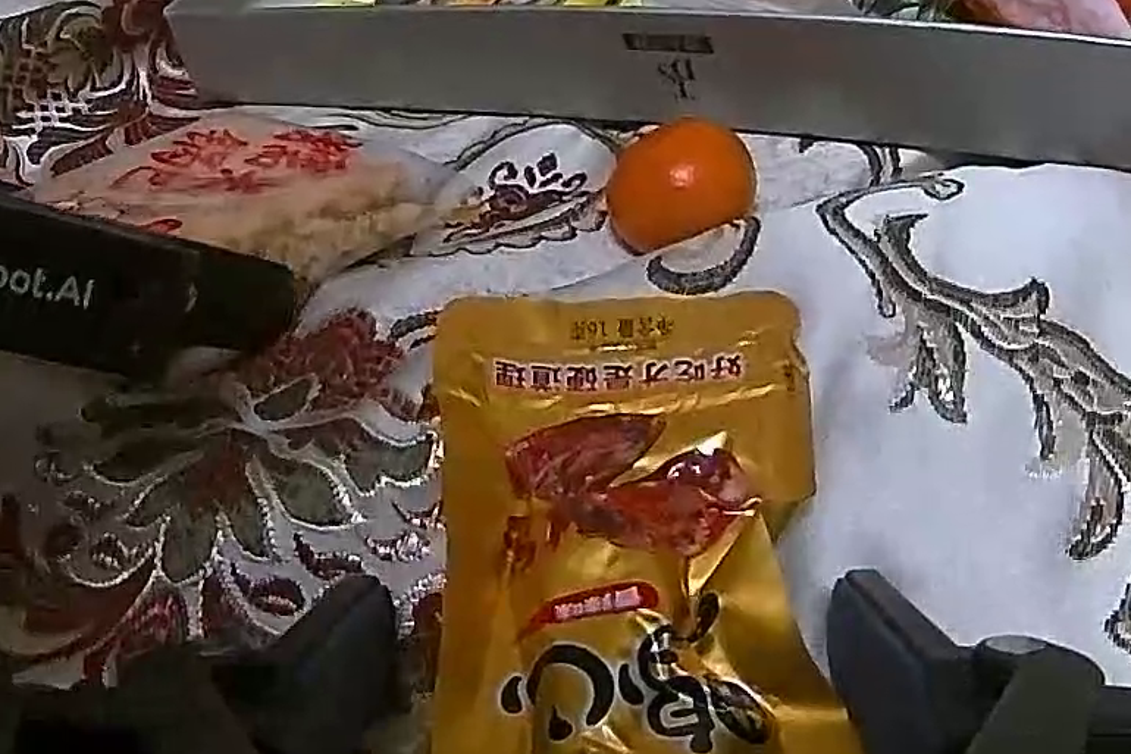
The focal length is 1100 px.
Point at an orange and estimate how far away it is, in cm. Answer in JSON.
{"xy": [685, 180], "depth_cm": 23.8}
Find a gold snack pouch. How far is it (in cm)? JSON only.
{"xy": [636, 704], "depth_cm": 14.0}
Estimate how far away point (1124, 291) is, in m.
0.186
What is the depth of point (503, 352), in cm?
18.2
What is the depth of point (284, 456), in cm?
18.3
